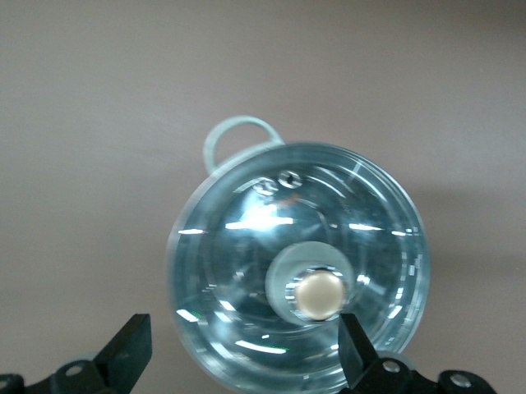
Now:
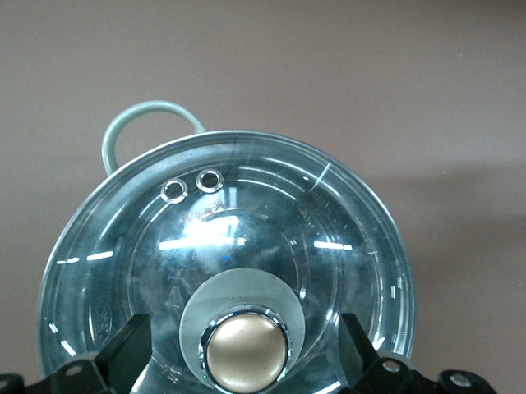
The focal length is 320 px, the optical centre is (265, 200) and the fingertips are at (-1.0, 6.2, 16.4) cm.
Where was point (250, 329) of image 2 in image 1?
[323, 277]
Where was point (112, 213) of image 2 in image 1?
[218, 197]
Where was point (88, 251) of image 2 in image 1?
[197, 227]
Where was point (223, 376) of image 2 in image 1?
[306, 308]
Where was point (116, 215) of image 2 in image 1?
[219, 202]
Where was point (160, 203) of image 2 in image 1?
[251, 194]
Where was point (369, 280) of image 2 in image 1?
[392, 259]
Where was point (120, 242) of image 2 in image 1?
[219, 221]
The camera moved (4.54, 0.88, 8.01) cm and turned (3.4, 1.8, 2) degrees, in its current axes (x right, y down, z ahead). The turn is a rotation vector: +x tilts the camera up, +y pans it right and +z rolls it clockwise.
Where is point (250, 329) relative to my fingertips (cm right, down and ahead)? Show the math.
Same point in image 1: (323, 277)
Lens distortion: small
With the camera's turn undone = (323, 277) rotated by (-3.4, -1.8, -2) degrees = (317, 295)
Disparity in x = 317 - 250 = 67 px
Pixels from centre = 317 - 265 = 52 px
Depth = (focal length · move right - pixels from centre · move ahead) / disparity = (320 · 4.54 - 52 · 8.01) / 67 = (1452.8 - 416.52) / 67 = 1036.28 / 67 = 15.5 cm
Right of the camera = (x - centre x) · depth / focal length = (250 - 265) · 15.5 / 320 = -0.7 cm
Down from the camera = (y - centre y) · depth / focal length = (329 - 200) · 15.5 / 320 = 6.2 cm
Offset = (right, down, depth) - fingertips = (-0.7, 6.2, 15.5) - (-1.0, 6.2, 16.4) = (0.3, 0.0, -0.9) cm
If I closed now, would that point be between the fingertips? yes
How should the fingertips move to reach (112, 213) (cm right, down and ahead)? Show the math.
Same point in image 1: (218, 197)
Lens distortion: small
With the camera's turn undone = (218, 197) rotated by (-3.4, -1.8, -2) degrees = (208, 218)
Disparity in x = 208 - 112 = 96 px
Pixels from centre = 208 - 265 = -57 px
Depth = (focal length · move right - pixels from centre · move ahead) / disparity = (320 · 4.54 - (-57) · 8.01) / 96 = (1452.8 - (-456.57)) / 96 = 1909.37 / 96 = 19.9 cm
Right of the camera = (x - centre x) · depth / focal length = (112 - 265) · 19.9 / 320 = -9.5 cm
Down from the camera = (y - centre y) · depth / focal length = (213 - 200) · 19.9 / 320 = 0.8 cm
Offset = (right, down, depth) - fingertips = (-9.5, 0.8, 19.9) - (-1.0, 6.2, 16.4) = (-8.5, -5.4, 3.5) cm
If I closed now, would that point be between the fingertips? no
